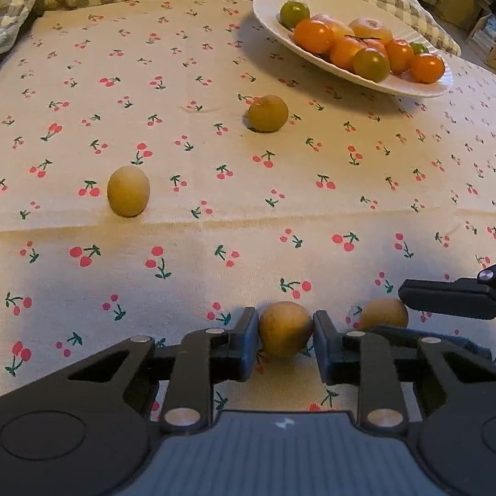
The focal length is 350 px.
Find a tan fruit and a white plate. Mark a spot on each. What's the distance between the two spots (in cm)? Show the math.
Tan fruit: pixel (285, 323), depth ≈ 14.9 cm
White plate: pixel (344, 8), depth ≈ 33.7 cm
Offset in the image plane ≈ 31.8 cm
Depth offset = 33.7 - 14.9 = 18.8 cm
Distance = sqrt(offset in the image plane^2 + depth offset^2) = sqrt(31.8^2 + 18.8^2) = 36.9 cm
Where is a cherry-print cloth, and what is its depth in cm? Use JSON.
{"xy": [373, 192], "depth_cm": 23.9}
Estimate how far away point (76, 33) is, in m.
0.253
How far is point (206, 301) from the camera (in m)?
0.170
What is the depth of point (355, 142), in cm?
26.1
